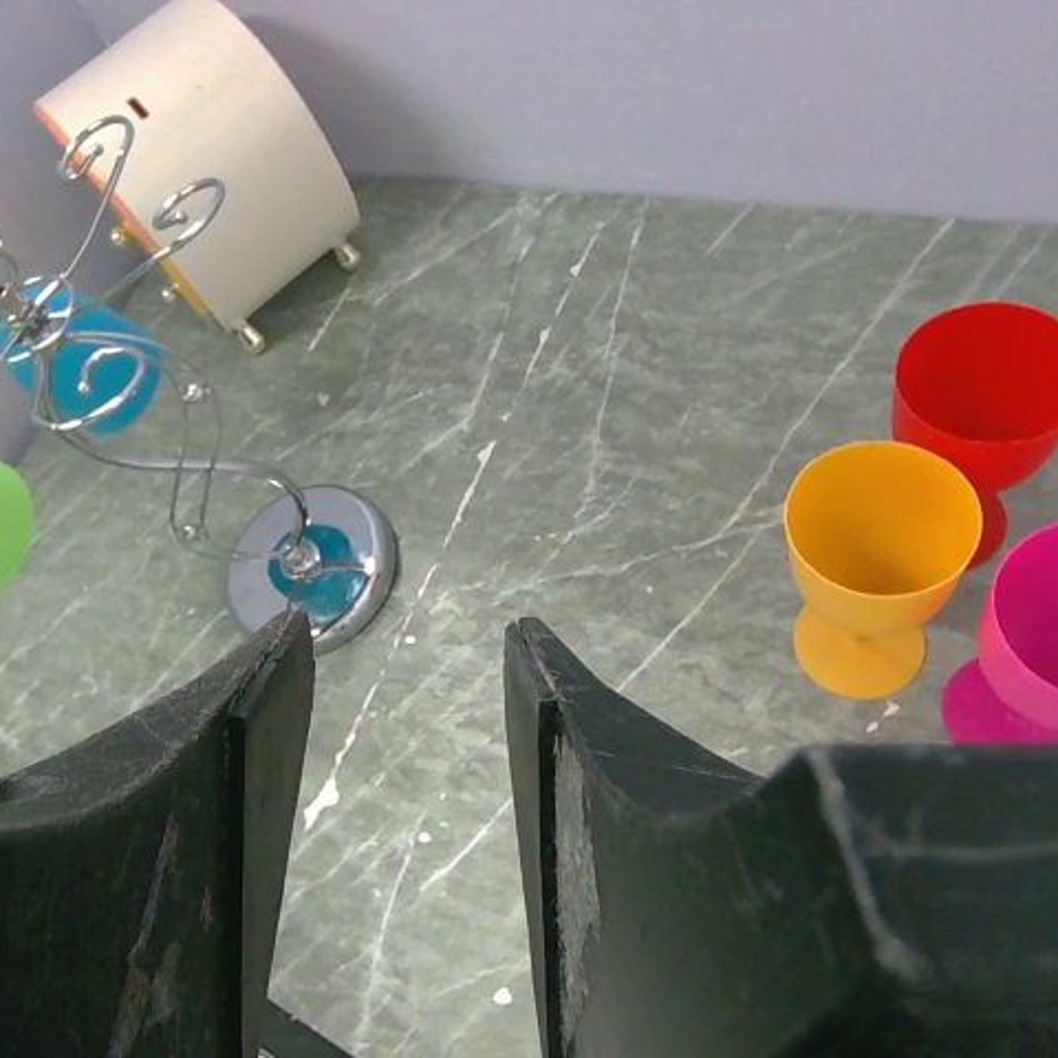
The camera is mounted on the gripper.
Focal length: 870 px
- If this photo were rotated 180 degrees, would the orange cup located at (882, 523) end up right of centre?
- no
- To reach the magenta cup located at (1021, 699) from the image centre, should the gripper move away from or towards the image's right edge?
- towards
